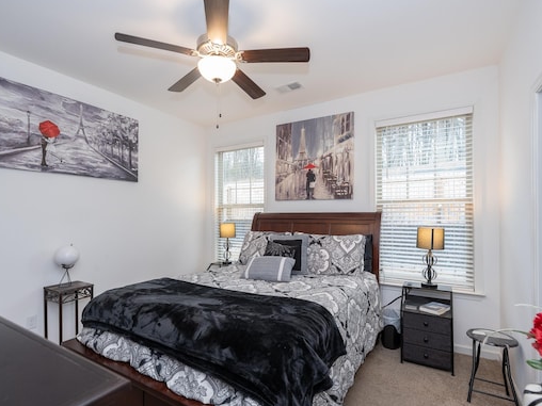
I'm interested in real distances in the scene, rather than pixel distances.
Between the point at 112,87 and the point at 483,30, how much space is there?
147 inches

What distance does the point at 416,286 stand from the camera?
3.18m

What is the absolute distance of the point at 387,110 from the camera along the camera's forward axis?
3.65 meters

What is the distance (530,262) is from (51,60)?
4311 mm

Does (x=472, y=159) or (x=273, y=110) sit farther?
(x=273, y=110)

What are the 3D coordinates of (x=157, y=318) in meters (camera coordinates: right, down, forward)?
(-0.72, 0.73, 1.89)

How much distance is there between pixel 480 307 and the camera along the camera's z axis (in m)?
3.10

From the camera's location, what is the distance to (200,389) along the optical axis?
1.61m

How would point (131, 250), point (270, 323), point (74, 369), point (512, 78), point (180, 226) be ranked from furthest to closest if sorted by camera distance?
point (180, 226)
point (131, 250)
point (512, 78)
point (270, 323)
point (74, 369)

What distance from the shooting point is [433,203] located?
3383 millimetres

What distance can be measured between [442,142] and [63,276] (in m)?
4.31

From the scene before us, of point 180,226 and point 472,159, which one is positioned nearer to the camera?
point 472,159

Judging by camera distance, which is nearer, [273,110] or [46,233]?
[46,233]

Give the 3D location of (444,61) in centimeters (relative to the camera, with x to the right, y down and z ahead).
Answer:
(170, -139, 306)

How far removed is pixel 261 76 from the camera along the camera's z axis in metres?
3.32

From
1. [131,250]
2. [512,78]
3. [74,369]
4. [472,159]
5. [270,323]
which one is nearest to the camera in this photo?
[74,369]

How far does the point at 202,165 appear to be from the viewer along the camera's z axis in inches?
199

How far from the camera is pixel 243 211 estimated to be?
4.76 metres

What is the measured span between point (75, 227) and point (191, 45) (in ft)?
7.47

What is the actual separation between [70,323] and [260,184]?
2917 mm

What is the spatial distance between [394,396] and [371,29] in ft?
9.61

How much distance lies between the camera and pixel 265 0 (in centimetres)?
218

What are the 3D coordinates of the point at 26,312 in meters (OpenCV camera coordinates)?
(-2.35, 1.05, 2.82)
